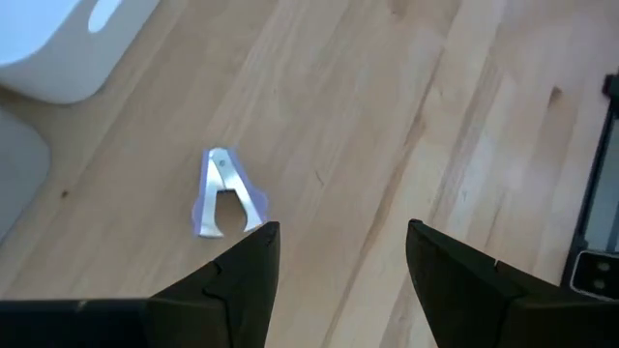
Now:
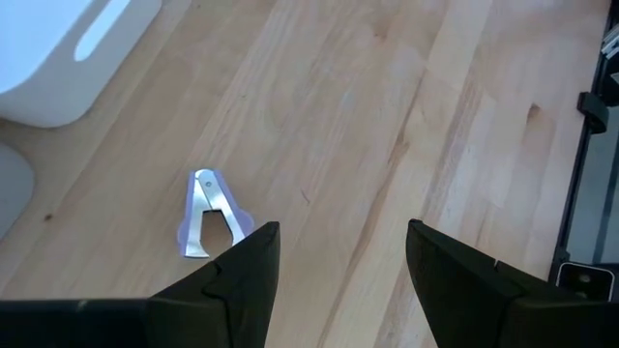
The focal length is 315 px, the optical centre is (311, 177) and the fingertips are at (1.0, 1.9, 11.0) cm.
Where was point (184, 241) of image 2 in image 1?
[199, 220]
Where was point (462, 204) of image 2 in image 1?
[478, 188]
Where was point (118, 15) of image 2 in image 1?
out of view
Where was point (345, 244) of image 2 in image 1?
[359, 226]
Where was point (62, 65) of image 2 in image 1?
[74, 36]
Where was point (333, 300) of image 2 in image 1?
[346, 282]
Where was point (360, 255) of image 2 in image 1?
[374, 238]
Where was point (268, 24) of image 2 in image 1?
[283, 0]
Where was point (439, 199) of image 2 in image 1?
[455, 182]
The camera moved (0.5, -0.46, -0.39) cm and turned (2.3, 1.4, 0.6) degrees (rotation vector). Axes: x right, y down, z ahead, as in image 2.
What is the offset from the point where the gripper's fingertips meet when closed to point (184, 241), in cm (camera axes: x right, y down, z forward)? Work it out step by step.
Match in image 1: (199, 220)
Lens distortion: small
Corrected for the turn = (199, 220) rotated by (-2.3, -1.4, -0.6) degrees = (190, 235)
Shift in x = 190 - 184 = 6 px, too small to triangulate
Depth ≈ 18.2 cm
Right of the camera = (x - centre x) * depth / focal length = (184 - 311) * 18.2 / 315 = -7.3 cm
Down from the camera = (y - centre y) * depth / focal length = (241 - 177) * 18.2 / 315 = 3.7 cm
Offset = (right, down, depth) - fingertips = (-7.3, 3.7, 18.2) - (1.0, 1.9, 11.0) = (-8.3, 1.8, 7.2) cm
Between the fingers? no
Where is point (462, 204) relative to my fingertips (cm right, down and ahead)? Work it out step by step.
Match in image 1: (478, 188)
Lens distortion: small
Corrected for the turn = (478, 188) rotated by (-2.3, -1.4, -0.6) degrees = (469, 199)
Shift in x = 469 - 462 = 7 px, too small to triangulate
Depth ≈ 28.8 cm
Right of the camera = (x - centre x) * depth / focal length = (462 - 311) * 28.8 / 315 = 13.8 cm
Down from the camera = (y - centre y) * depth / focal length = (204 - 177) * 28.8 / 315 = 2.5 cm
Offset = (right, down, depth) - fingertips = (13.8, 2.5, 28.8) - (1.0, 1.9, 11.0) = (12.8, 0.6, 17.8) cm
Between the fingers? no
